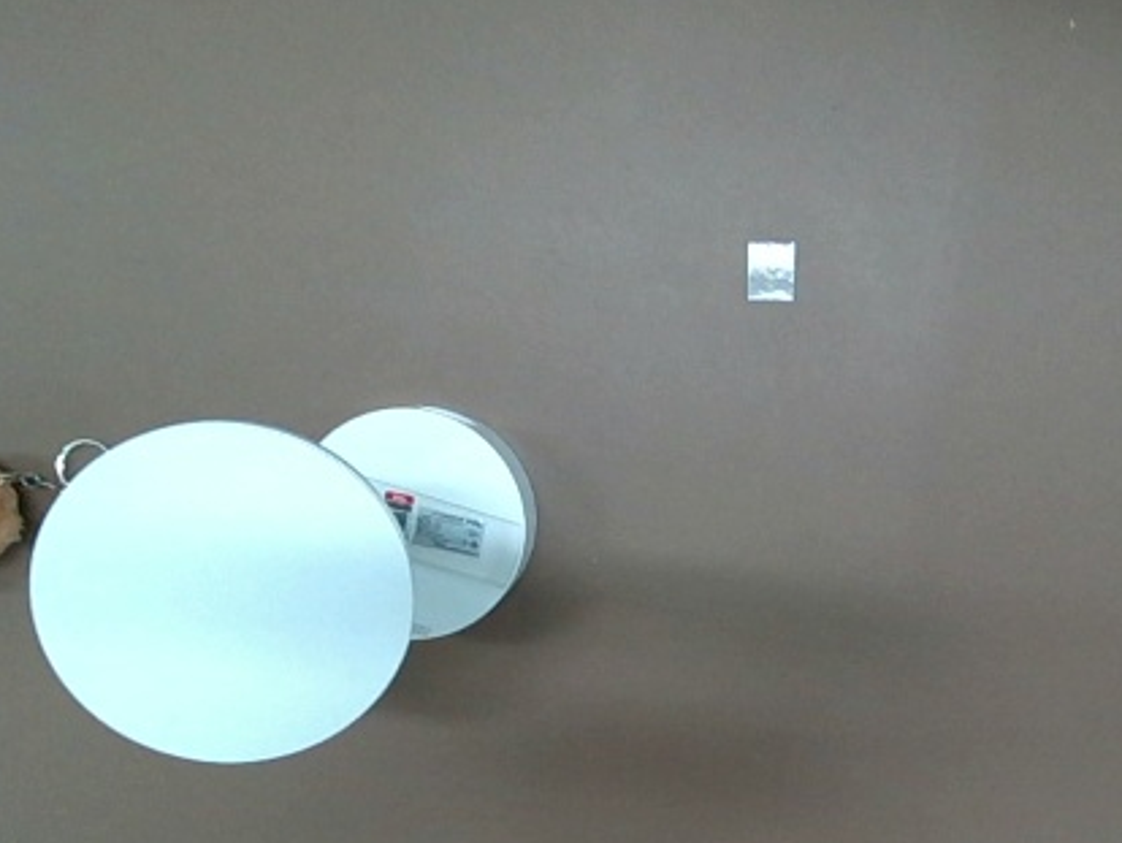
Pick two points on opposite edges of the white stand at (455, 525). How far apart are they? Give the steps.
Real size ~ 10.7 cm
Edge pixels: (400, 408), (492, 604)
Size in pixels = sqrt((492 - 400)**2 + (604 - 408)**2) = 217 px
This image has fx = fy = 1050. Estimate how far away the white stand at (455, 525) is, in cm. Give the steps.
Depth = focal length * real size / size in pixels = 1050 * 10.7 / 217 = 51.8 cm
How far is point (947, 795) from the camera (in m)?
0.591
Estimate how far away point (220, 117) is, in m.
0.518
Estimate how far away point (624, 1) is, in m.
0.515
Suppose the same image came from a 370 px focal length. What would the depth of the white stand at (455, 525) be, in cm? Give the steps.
Depth = focal length * real size / size in pixels = 370 * 10.7 / 217 = 18.2 cm
